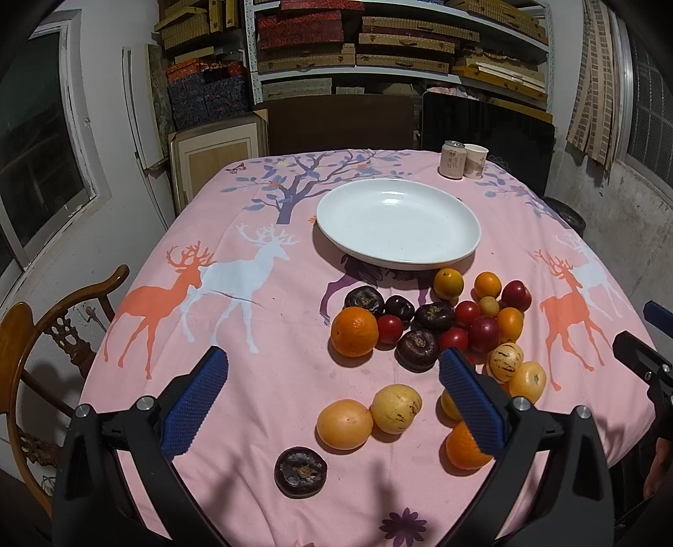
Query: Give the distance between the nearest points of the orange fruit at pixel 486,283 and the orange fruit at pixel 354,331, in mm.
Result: 147
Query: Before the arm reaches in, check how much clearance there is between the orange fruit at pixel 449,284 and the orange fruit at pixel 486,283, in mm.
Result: 22
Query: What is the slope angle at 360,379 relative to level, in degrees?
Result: 0
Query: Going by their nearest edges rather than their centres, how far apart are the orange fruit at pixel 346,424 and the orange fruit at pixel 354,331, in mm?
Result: 49
